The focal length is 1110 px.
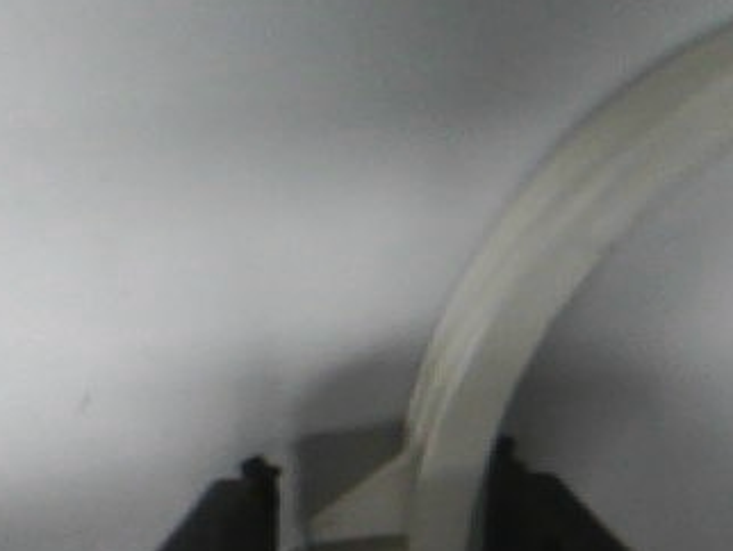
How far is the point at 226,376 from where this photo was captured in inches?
4.98

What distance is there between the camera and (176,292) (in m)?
0.124

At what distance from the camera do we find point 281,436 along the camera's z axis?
128mm

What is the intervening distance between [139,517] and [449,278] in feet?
0.149

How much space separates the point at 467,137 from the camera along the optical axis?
4.80 inches

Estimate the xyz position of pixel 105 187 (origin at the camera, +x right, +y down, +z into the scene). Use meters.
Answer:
(-0.028, -0.010, 0.122)

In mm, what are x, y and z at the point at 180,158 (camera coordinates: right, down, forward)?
(-20, -13, 121)

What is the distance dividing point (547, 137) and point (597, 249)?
0.053ft

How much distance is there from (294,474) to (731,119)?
0.062m

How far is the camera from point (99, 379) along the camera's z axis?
4.96 inches

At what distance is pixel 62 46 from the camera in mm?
119

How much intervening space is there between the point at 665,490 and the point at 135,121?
2.91 inches

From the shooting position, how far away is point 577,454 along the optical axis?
5.10 inches

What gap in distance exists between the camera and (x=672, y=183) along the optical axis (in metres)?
0.111

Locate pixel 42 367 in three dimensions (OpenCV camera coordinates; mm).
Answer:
(-36, 10, 126)

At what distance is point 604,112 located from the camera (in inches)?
4.69
